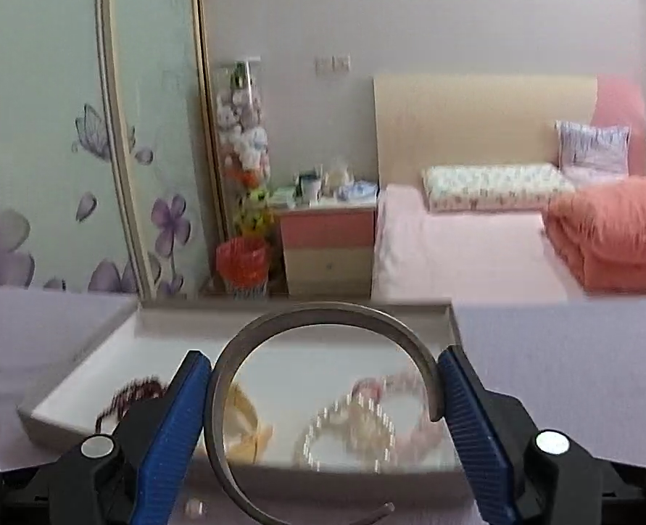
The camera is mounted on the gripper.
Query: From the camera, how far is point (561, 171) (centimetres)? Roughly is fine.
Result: The camera is 191 cm from point (561, 171).
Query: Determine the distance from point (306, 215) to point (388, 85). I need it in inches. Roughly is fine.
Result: Roughly 30 in.
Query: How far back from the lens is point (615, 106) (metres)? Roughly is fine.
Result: About 1.85 m from the camera.
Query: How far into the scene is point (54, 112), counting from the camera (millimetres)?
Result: I'd estimate 1161 mm.
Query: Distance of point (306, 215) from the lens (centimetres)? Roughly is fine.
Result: Somewhere near 203 cm.
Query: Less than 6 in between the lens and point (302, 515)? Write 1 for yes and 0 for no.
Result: 0
